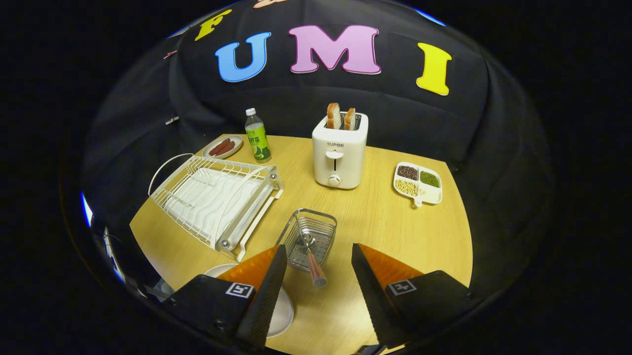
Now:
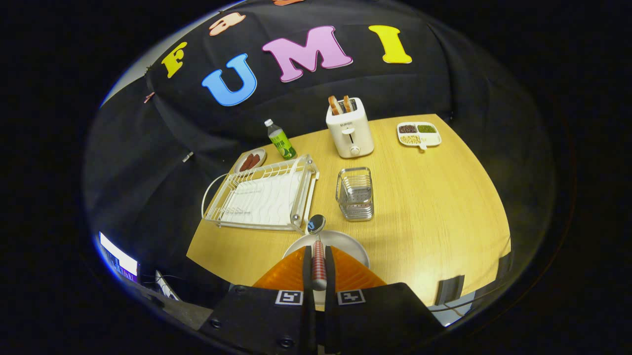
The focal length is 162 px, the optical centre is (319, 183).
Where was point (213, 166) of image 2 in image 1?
[192, 138]
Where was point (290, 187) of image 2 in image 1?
[240, 196]
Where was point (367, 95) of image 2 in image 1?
[378, 116]
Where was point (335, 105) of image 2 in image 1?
[333, 116]
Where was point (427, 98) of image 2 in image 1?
[444, 142]
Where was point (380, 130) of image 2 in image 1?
[375, 163]
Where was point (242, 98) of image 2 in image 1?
[243, 77]
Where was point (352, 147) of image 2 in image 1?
[332, 176]
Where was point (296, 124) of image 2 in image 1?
[288, 122]
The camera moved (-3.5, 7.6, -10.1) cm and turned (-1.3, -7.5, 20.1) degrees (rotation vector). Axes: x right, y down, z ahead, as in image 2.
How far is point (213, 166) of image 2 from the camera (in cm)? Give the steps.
In image 1: (192, 138)
Lens distortion: too large to triangulate
Depth by eye ≈ 94.2 cm
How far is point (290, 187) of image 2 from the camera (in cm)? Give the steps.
In image 1: (240, 196)
Lens distortion: too large to triangulate
Depth by eye ≈ 50.0 cm
